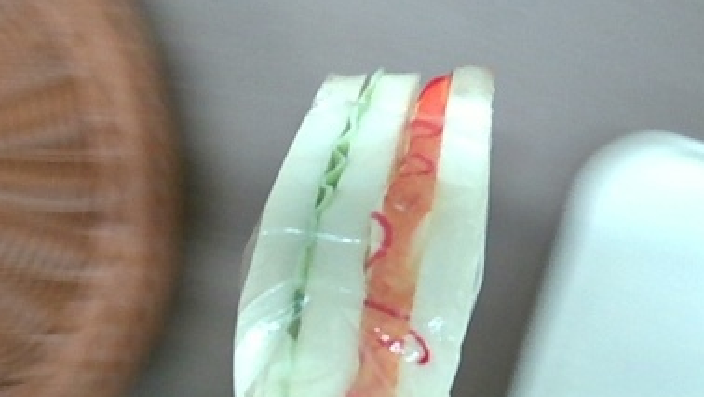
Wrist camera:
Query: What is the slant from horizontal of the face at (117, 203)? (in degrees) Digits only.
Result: 53
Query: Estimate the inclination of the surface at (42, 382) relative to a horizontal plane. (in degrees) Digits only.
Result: 53
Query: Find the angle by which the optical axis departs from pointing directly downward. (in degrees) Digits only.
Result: 9
